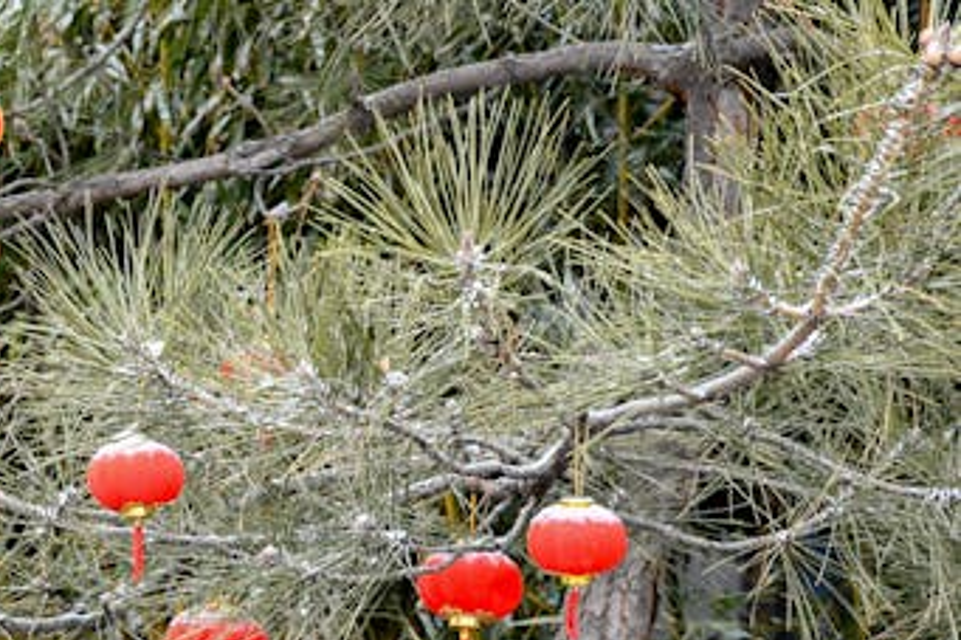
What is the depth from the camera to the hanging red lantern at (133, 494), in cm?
508.0
